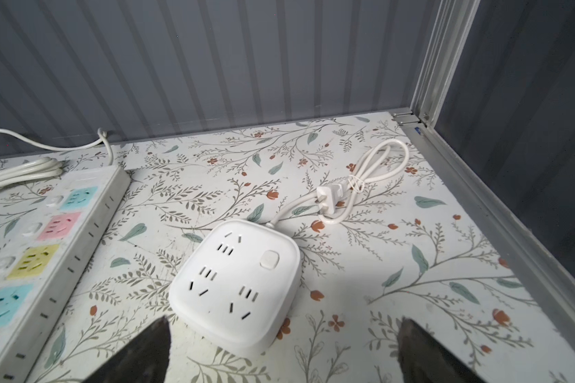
**Question:** From the camera's angle, does the power strip at [24, 286] head right if it's pushed at the plug at [329, 192]?
**Answer:** Yes.

**Question:** If this photo were flipped upside down, would the power strip at [24, 286] appear below the plug at [329, 192]?
**Answer:** No.

**Question:** Which way should the power strip at [24, 286] slide to reach the nearer side edge of the photo, left or right?
**Answer:** Left.

**Question:** Which side of the plug at [329, 192] is its far side from the gripper, left or right, as the camera sees it?
**Answer:** Right.

